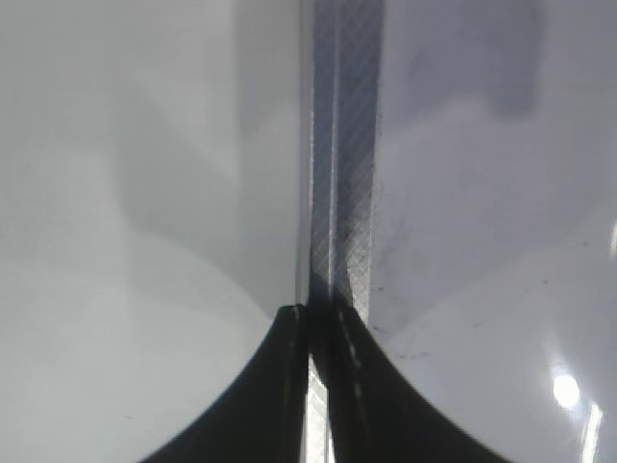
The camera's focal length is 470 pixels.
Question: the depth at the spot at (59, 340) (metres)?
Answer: 0.127 m or so.

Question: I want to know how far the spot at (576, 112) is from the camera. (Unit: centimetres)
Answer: The camera is 10.9 cm from the spot at (576, 112).

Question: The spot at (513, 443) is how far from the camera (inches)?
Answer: That's 5.3 in.

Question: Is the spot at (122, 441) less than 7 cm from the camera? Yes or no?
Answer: no

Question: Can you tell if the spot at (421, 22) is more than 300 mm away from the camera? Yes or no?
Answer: no

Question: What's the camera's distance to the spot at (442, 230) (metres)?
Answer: 0.114 m from the camera.

